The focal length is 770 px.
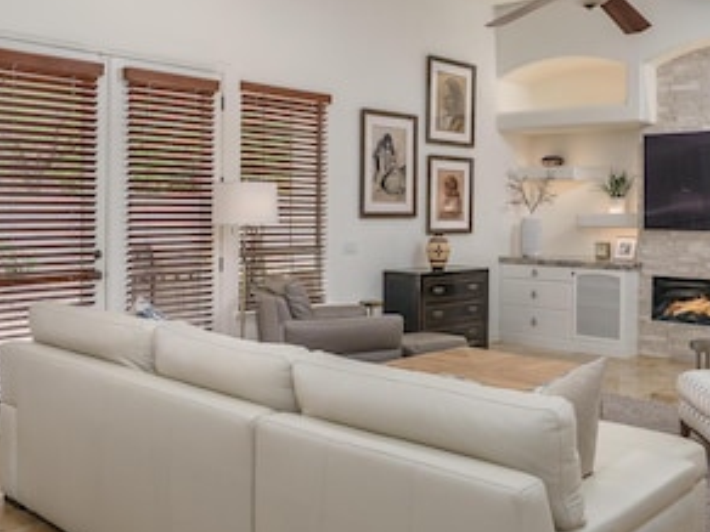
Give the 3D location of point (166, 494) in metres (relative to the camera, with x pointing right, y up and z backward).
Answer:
(-0.61, -0.75, -2.76)

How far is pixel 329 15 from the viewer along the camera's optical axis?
635cm

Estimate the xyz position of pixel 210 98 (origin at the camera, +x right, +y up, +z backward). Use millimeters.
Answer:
(-1007, 1205, -5635)

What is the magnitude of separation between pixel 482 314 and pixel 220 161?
2.90 m

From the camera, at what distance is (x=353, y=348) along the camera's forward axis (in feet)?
16.2

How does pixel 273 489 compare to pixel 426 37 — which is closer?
pixel 273 489

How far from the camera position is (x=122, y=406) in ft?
9.72

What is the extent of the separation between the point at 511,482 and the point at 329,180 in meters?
4.83

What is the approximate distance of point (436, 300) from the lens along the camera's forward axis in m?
6.79

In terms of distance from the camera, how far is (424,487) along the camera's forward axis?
6.33 ft

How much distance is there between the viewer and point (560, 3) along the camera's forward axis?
7.11m

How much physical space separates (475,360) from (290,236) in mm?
2224

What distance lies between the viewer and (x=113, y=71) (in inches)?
203

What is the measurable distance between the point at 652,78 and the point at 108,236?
4.76 m

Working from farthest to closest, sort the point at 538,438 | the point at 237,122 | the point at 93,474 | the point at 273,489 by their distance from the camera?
the point at 237,122 → the point at 93,474 → the point at 273,489 → the point at 538,438

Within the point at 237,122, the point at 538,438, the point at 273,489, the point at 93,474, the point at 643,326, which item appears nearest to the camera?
the point at 538,438

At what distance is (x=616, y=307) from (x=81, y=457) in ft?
16.7

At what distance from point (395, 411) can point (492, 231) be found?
590cm

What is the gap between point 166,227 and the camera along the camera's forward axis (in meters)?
5.49

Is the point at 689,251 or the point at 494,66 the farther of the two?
the point at 494,66

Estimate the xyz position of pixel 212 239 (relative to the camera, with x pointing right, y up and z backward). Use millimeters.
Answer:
(-989, 204, -5733)

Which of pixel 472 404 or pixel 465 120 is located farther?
pixel 465 120

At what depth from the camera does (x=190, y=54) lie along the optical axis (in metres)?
5.54
